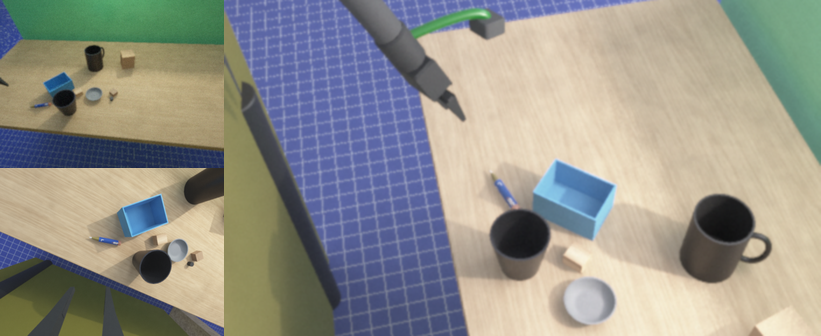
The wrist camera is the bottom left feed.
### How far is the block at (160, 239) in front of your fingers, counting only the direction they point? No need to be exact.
22 centimeters

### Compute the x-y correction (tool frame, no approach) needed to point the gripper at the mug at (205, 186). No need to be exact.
28 centimeters right, then 12 centimeters up

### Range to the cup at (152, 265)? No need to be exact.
34 centimeters

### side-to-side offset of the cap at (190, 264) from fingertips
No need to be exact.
30 centimeters right

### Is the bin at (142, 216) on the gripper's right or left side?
Right

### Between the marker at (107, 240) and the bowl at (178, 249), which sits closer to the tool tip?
The marker

